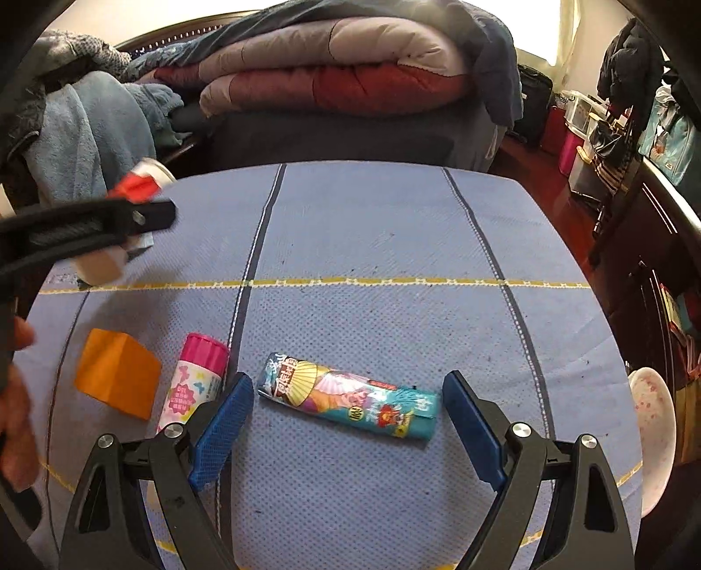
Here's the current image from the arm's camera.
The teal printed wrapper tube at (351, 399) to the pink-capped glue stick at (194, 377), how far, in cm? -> 6.9cm
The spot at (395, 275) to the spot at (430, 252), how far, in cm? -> 3.4cm
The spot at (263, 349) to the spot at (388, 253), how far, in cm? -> 9.8cm
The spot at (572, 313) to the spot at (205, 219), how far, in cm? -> 29.8cm
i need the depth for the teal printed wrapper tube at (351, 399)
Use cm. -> 10.7cm
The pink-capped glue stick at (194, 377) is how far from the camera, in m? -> 0.101m
